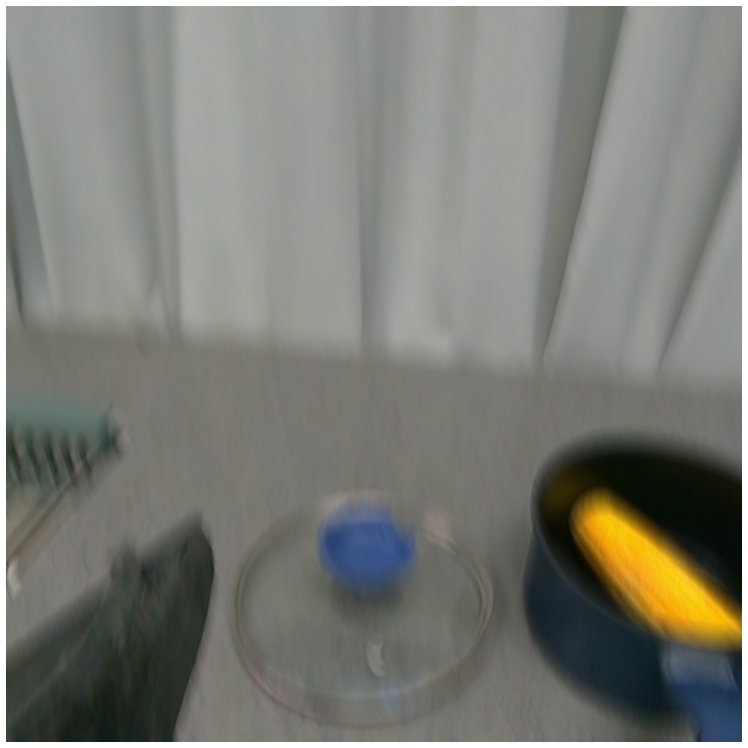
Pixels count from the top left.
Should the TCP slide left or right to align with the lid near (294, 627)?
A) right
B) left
B)

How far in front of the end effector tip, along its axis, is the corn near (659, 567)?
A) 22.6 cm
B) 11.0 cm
A)

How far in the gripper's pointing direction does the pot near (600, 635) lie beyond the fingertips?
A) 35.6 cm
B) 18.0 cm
B)

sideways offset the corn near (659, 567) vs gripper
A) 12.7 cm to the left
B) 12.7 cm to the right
B)

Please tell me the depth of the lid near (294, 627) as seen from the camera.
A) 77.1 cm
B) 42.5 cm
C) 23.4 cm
B)

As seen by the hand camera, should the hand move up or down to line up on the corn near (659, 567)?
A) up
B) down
B)

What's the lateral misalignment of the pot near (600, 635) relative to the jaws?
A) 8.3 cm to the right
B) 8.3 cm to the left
A)

